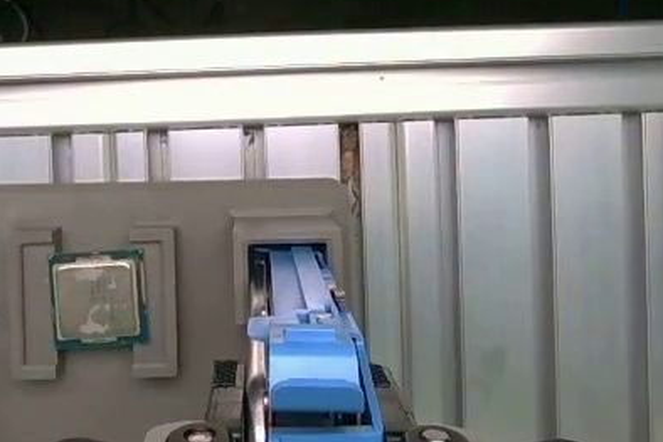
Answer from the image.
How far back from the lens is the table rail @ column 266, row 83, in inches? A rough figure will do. Approximately 11 inches.
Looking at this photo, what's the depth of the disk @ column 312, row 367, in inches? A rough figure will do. Approximately 5 inches.
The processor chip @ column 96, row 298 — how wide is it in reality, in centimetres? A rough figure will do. Approximately 4 centimetres.
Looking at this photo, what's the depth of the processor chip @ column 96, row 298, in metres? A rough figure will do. Approximately 0.26 metres.
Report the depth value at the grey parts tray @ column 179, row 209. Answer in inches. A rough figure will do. Approximately 11 inches.
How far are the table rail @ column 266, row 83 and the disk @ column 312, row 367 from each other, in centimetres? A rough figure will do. Approximately 17 centimetres.
